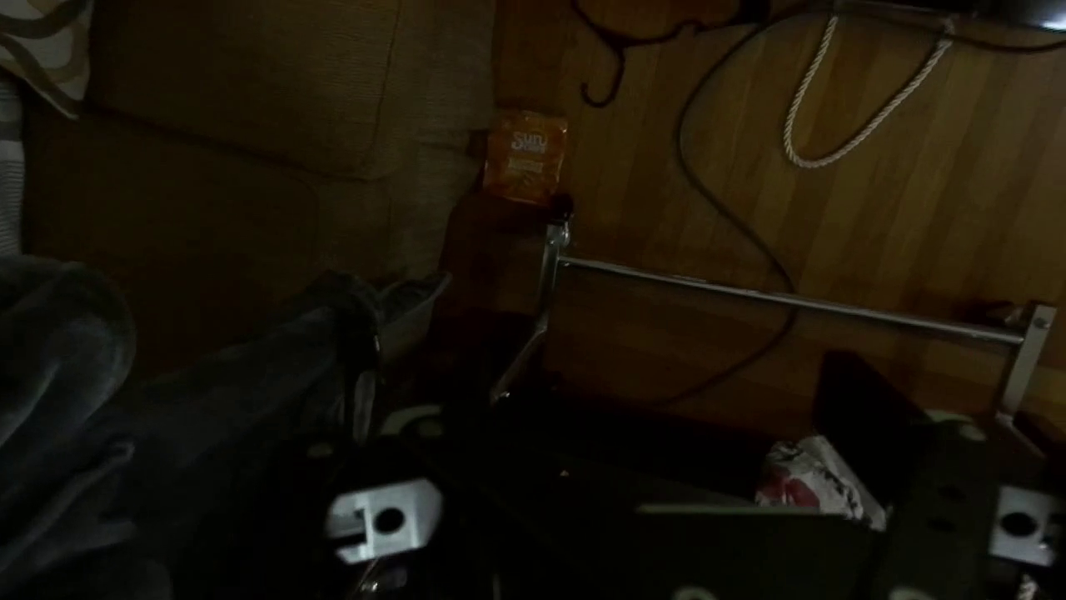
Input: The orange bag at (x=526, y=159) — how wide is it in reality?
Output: 12.9 centimeters.
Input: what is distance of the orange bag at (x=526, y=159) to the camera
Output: 101.3 centimeters.
